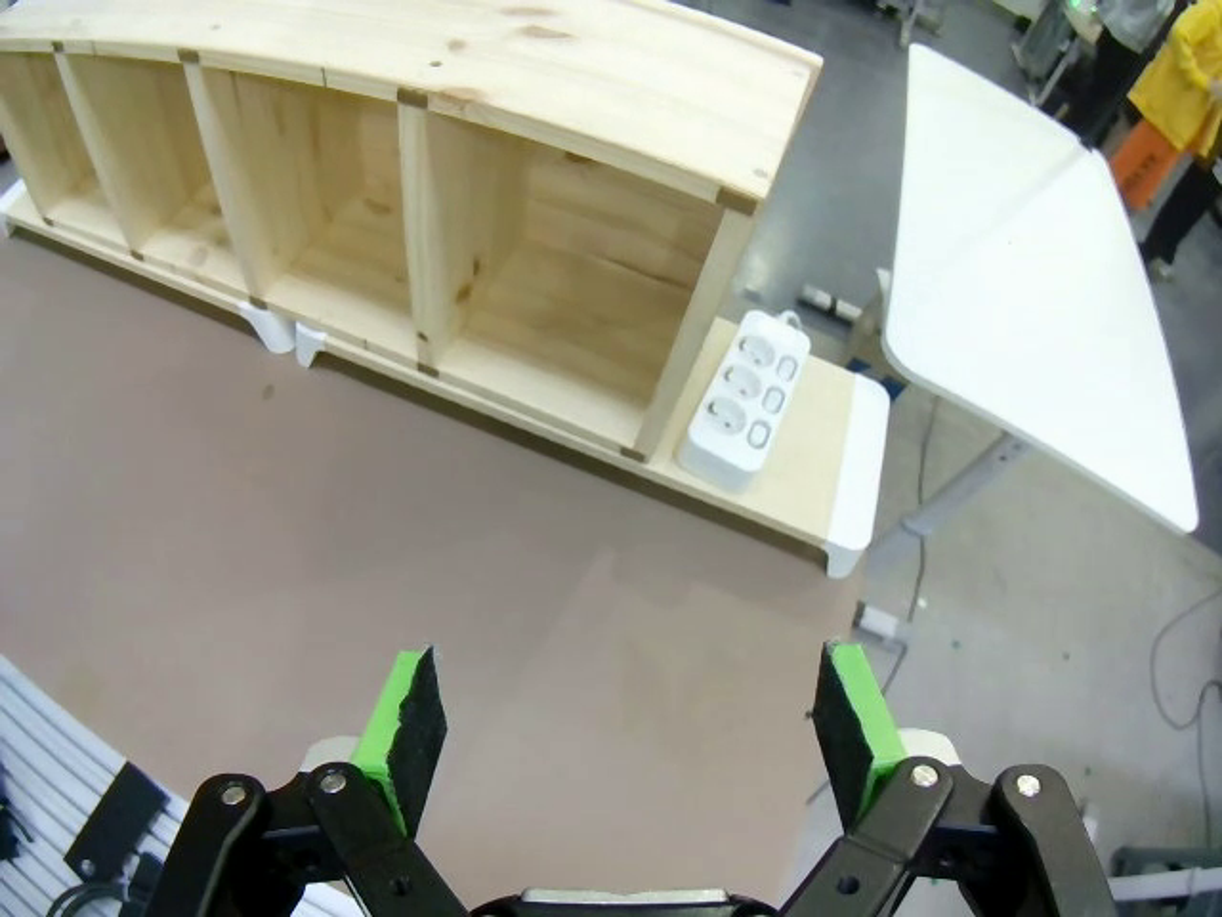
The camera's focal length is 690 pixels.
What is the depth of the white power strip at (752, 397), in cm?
61.0
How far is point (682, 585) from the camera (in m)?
0.589
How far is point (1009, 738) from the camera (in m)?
1.507
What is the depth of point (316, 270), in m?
0.596
